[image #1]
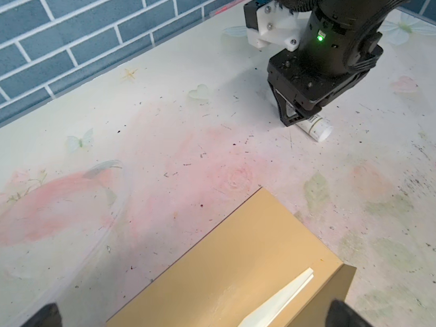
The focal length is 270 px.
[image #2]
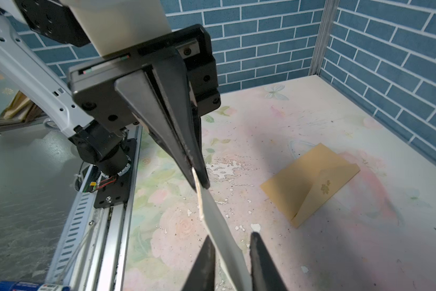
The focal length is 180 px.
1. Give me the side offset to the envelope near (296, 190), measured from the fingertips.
153 millimetres to the right
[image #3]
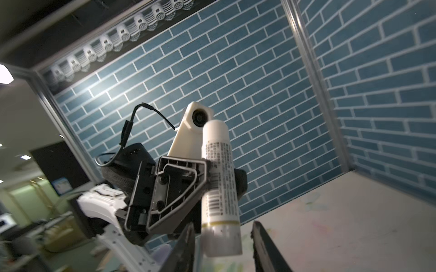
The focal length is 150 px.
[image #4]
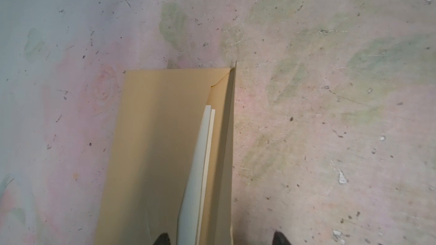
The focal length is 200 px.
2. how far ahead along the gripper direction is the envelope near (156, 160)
Roughly 81 millimetres
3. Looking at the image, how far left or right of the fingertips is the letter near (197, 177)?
15 millimetres to the left
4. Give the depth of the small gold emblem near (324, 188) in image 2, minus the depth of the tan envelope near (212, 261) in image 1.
114 millimetres
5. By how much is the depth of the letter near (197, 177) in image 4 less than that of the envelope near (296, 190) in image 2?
247 millimetres
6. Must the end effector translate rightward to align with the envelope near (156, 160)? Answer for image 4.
Nope
